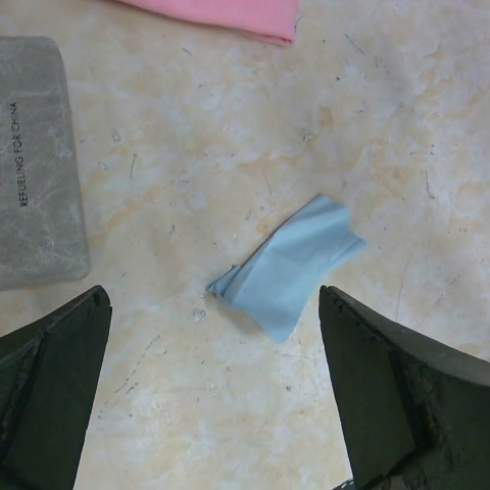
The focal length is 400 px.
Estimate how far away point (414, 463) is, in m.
0.08
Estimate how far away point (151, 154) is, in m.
0.30
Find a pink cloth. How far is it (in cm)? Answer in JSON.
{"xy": [270, 19], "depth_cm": 31.4}
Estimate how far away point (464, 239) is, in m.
0.35
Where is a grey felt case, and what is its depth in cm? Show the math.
Pixel: (8, 81)
Edges: (3, 38), (33, 284)
Apparent span = √((33 - 3)² + (284 - 38)²) = 248 px
Real span ≈ 15.7 cm
Distance = focal length · real span / apparent span = 400 · 15.7 / 248 = 25.3 cm
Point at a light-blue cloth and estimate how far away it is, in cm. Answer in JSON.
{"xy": [270, 288], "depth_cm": 29.7}
